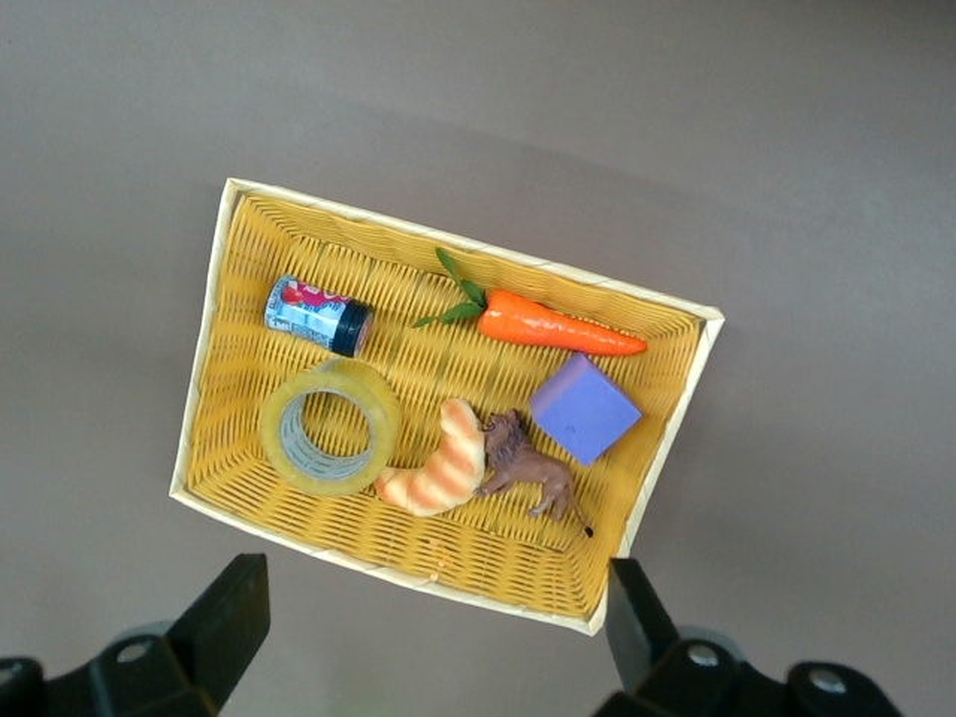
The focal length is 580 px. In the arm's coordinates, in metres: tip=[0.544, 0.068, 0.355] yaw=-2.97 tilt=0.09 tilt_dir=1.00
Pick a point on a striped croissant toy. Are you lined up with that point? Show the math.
Striped croissant toy: at (433, 489)
Where the gripper would land: (490, 355)
Gap right in the image ~ -0.049 m
Gap up in the image ~ -0.112 m
Image right, in the arm's axes = (cos(yaw), sin(yaw)) = (cos(-2.97), sin(-2.97)) = (-0.985, -0.171)
Image up, in the arm's axes = (-sin(yaw), cos(yaw)) = (0.171, -0.985)
Move = gap right * image right + gap up * image up = -0.049 * (-0.985, -0.171) + (-0.112) * (0.171, -0.985) = (0.029, 0.119) m
New position = tip + move = (0.544, 0.068) + (0.029, 0.119) = (0.573, 0.187) m
Length of the move = sqrt(0.029**2 + 0.119**2) = 0.122 m
Lined up (within 0.02 m)? 0.122 >= 0.02, so no
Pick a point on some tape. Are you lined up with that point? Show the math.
Tape: at (320, 474)
Where the gripper would land: (490, 355)
Gap right in the image ~ -0.146 m
Gap up in the image ~ -0.098 m
Image right, in the arm's axes = (cos(yaw), sin(yaw)) = (cos(-2.97), sin(-2.97)) = (-0.985, -0.171)
Image up, in the arm's axes = (-sin(yaw), cos(yaw)) = (0.171, -0.985)
Move = gap right * image right + gap up * image up = -0.146 * (-0.985, -0.171) + (-0.098) * (0.171, -0.985) = (0.127, 0.121) m
New position = tip + move = (0.544, 0.068) + (0.127, 0.121) = (0.671, 0.189) m
Length of the move = sqrt(0.127**2 + 0.121**2) = 0.175 m
Lined up (within 0.02 m)? 0.175 >= 0.02, so no
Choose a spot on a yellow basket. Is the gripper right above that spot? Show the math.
Yellow basket: at (483, 553)
Where the gripper would land: (490, 355)
Gap right in the image ~ -0.008 m
Gap up in the image ~ -0.178 m
Image right, in the arm's axes = (cos(yaw), sin(yaw)) = (cos(-2.97), sin(-2.97)) = (-0.985, -0.171)
Image up, in the arm's axes = (-sin(yaw), cos(yaw)) = (0.171, -0.985)
Move = gap right * image right + gap up * image up = -0.008 * (-0.985, -0.171) + (-0.178) * (0.171, -0.985) = (-0.023, 0.177) m
New position = tip + move = (0.544, 0.068) + (-0.023, 0.177) = (0.521, 0.245) m
Length of the move = sqrt((-0.023)**2 + 0.177**2) = 0.178 m
Lined up (within 0.02 m)? 0.178 >= 0.02, so no
